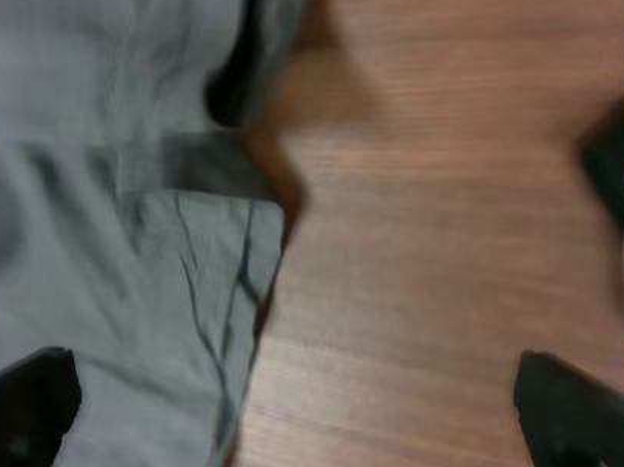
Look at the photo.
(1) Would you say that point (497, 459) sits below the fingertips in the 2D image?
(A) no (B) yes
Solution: (B)
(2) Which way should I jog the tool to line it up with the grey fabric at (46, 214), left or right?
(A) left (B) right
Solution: (A)
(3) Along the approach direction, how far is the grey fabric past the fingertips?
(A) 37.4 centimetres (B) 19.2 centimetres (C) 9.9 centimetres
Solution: (B)
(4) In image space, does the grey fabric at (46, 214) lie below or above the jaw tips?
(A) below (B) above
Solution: (B)
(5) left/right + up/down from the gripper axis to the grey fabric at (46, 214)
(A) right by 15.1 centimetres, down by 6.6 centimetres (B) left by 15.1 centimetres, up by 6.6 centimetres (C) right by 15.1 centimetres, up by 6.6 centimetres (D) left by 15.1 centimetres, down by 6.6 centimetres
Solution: (D)
